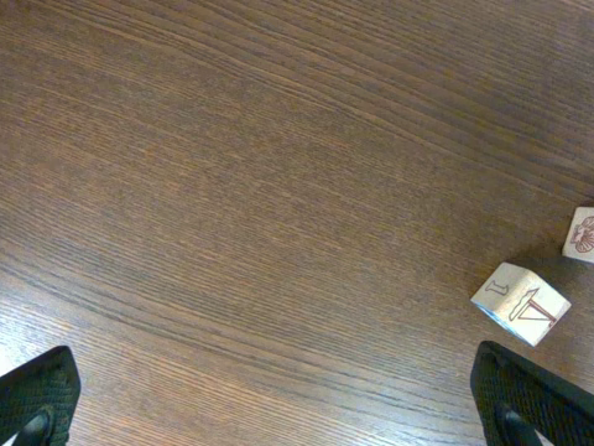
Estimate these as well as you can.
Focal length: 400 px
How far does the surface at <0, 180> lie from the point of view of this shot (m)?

about 0.233 metres

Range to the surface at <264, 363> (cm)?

about 24.7 centimetres

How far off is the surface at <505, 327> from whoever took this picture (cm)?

about 23.5 centimetres

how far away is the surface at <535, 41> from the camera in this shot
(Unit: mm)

about 239 millimetres

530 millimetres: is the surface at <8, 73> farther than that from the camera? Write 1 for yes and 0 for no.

0

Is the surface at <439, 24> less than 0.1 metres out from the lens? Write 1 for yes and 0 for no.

0

